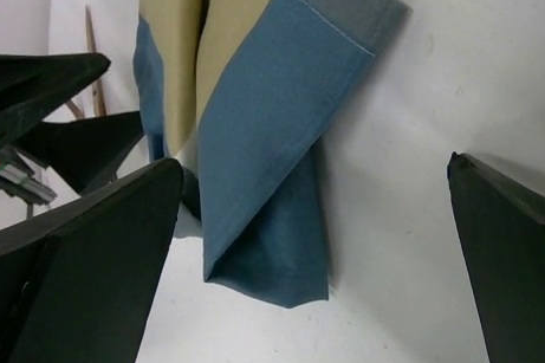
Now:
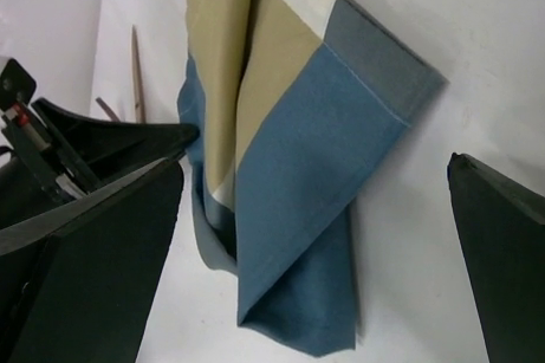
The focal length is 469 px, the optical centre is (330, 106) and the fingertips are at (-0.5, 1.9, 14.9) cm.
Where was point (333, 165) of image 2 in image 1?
[297, 105]
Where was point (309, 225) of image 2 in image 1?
[274, 168]
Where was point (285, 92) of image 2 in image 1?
[245, 39]
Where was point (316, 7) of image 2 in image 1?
out of view
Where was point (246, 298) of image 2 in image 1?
[212, 252]
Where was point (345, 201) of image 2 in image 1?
[311, 140]
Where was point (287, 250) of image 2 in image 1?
[253, 195]
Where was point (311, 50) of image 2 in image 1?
out of view
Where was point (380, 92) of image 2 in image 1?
[342, 25]
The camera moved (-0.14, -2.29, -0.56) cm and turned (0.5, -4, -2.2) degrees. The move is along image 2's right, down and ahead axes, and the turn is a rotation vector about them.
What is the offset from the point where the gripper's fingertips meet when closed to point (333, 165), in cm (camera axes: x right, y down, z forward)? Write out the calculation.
Match in image 1: (297, 105)
Lens distortion: small
Without the rotation = (297, 105) rotated by (-0.5, 4, 2.2) degrees = (330, 108)
Disparity in y = 108 - 165 = -57 px
Pixels from centre = 108 - 106 = 2 px
Depth = (focal length * move down - pixels from centre * move ahead) / disparity = (469 * (-2.29) - 2 * (-0.56)) / (-57) = (-1074.01 - (-1.12)) / (-57) = -1072.89 / (-57) = 18.8 cm
Right of the camera = (x - centre x) * depth / focal length = (333 - 330) * 18.8 / 469 = 0.1 cm
Down from the camera = (y - centre y) * depth / focal length = (165 - 106) * 18.8 / 469 = 2.4 cm
From the fingertips = (right, down, depth) - fingertips = (0.1, 2.4, 18.8) - (-0.5, 1.9, 14.9) = (0.6, 0.5, 3.9) cm
Would the fingertips close on that exact spot? no
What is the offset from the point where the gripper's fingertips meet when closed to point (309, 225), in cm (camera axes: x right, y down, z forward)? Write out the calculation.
Match in image 1: (274, 168)
Lens distortion: small
Without the rotation = (274, 168) rotated by (-0.5, 4, 2.2) degrees = (305, 170)
Disparity in y = 170 - 225 = -55 px
Pixels from centre = 170 - 106 = 64 px
Depth = (focal length * move down - pixels from centre * move ahead) / disparity = (469 * (-2.29) - 64 * (-0.56)) / (-55) = (-1074.01 - (-35.84)) / (-55) = -1038.17 / (-55) = 18.9 cm
Right of the camera = (x - centre x) * depth / focal length = (309 - 330) * 18.9 / 469 = -0.8 cm
Down from the camera = (y - centre y) * depth / focal length = (225 - 106) * 18.9 / 469 = 4.8 cm
From the fingertips = (right, down, depth) - fingertips = (-0.8, 4.8, 18.9) - (-0.5, 1.9, 14.9) = (-0.3, 2.9, 4.0) cm
Would the fingertips close on that exact spot? no
